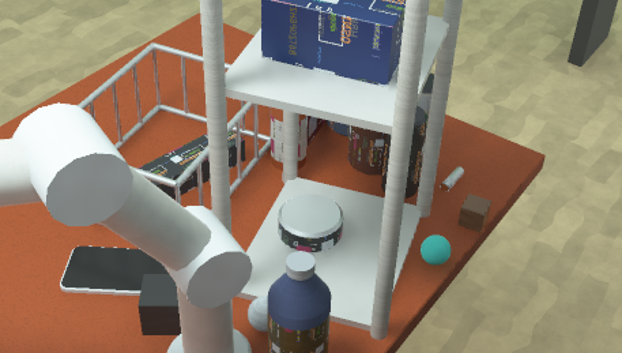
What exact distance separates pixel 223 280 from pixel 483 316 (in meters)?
1.204

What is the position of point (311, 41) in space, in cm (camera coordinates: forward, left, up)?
(92.7, 0.0, 13.9)

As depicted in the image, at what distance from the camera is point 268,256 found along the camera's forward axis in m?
1.148

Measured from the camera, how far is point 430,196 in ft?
3.966

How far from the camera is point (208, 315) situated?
914 mm

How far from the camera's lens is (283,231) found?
3.774 feet

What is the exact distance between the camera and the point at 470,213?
1195mm

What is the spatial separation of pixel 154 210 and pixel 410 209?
0.512 metres

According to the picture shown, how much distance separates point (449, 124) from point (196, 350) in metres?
0.629

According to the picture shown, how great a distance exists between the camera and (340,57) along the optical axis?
926 mm

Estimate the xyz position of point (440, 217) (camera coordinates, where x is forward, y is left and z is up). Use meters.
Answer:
(1.231, -0.181, -0.057)

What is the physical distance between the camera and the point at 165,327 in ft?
3.440

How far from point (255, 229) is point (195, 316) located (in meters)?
0.298

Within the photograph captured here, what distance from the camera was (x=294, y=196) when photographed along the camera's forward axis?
1242mm

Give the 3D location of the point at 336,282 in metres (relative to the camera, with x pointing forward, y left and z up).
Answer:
(1.115, -0.032, -0.134)

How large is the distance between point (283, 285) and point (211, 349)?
0.106 meters

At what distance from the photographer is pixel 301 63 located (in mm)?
948
